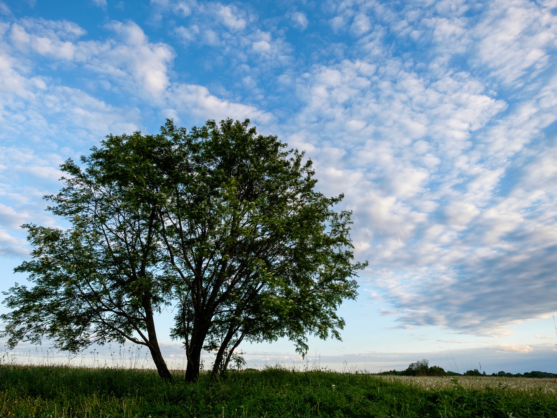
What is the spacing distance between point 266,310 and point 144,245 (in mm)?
7415

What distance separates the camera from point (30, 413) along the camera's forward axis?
11697 mm

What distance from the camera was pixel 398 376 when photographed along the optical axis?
2600 cm

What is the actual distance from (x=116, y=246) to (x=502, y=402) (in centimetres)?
1830

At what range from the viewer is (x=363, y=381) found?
15.9 metres

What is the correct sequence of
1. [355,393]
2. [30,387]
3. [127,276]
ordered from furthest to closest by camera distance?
1. [127,276]
2. [30,387]
3. [355,393]

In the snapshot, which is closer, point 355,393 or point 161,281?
point 355,393

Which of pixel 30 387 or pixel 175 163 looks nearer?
pixel 30 387

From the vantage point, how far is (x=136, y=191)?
17.0 meters

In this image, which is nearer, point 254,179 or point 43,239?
point 43,239

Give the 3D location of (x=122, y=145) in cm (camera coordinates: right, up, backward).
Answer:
(-811, 331, -1876)

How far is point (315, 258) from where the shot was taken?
1901 centimetres

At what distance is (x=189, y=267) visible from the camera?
19.1 metres

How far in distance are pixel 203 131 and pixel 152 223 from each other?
19.6ft

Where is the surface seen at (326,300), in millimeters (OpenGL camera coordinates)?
(2569, -4851, -18824)

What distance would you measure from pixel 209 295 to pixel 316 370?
7234 mm

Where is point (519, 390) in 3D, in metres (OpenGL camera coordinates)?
(9.29, -6.98, -13.41)

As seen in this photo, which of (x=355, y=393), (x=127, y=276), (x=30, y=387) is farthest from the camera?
(x=127, y=276)

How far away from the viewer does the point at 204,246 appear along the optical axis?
16717mm

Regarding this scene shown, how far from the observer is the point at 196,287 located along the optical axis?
19.3m

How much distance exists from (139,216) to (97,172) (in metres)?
3.32

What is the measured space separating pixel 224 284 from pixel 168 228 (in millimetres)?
4612

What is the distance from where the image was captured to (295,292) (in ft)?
59.9
